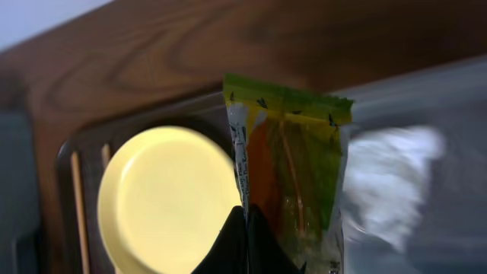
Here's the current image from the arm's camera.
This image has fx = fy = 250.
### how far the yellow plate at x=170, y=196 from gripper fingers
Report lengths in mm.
203mm

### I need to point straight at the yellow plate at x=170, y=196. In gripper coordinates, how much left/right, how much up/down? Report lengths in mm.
left 81mm, down 107mm

